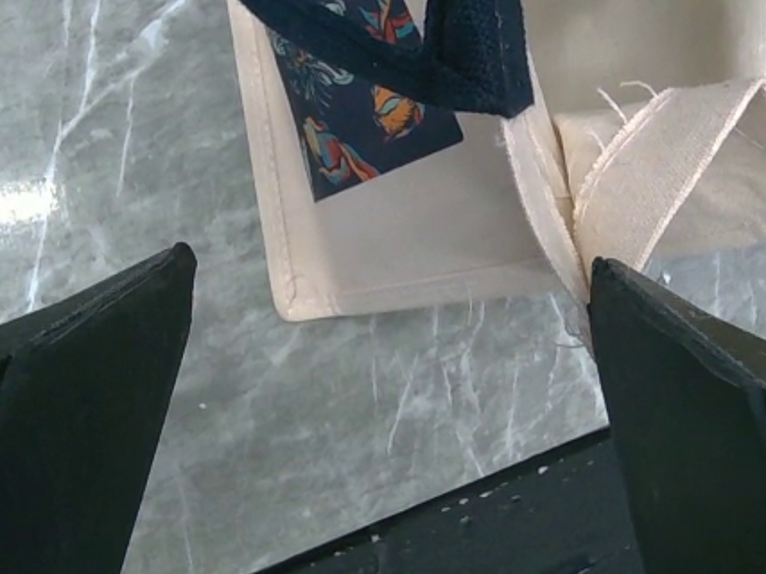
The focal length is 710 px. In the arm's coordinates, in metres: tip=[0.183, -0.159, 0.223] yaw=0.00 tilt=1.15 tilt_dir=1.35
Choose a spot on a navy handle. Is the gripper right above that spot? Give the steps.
Navy handle: at (469, 65)
Spot straight below the gripper: (209, 308)
Gap right in the image: about 0.010 m
Gap up in the image: about 0.043 m
Image right, in the arm's axes = (cos(yaw), sin(yaw)) = (cos(0.00), sin(0.00)) = (1.000, 0.000)
Image up, in the arm's axes = (-sin(yaw), cos(yaw)) = (0.000, 1.000)
Move = gap right * image right + gap up * image up = 0.010 * (1.000, 0.000) + 0.043 * (0.000, 1.000) = (0.010, 0.043) m
Goal = tip + move = (0.183, -0.159) + (0.010, 0.043) = (0.193, -0.116) m
Distance to move = sqrt(0.010^2 + 0.043^2) = 0.044 m
Lined up (within 0.02 m)? 0.044 >= 0.02, so no
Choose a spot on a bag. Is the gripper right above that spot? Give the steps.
Bag: at (696, 149)
Spot straight below the gripper: (209, 308)
Gap right in the image: about 0.061 m
Gap up in the image: about 0.028 m
Image right, in the arm's axes = (cos(yaw), sin(yaw)) = (cos(0.00), sin(0.00)) = (1.000, 0.000)
Image up, in the arm's axes = (-sin(yaw), cos(yaw)) = (0.000, 1.000)
Move = gap right * image right + gap up * image up = 0.061 * (1.000, 0.000) + 0.028 * (0.000, 1.000) = (0.061, 0.028) m
Goal = tip + move = (0.183, -0.159) + (0.061, 0.028) = (0.244, -0.131) m
Distance to move = sqrt(0.061^2 + 0.028^2) = 0.067 m
Lined up (within 0.02 m)? 0.067 >= 0.02, so no
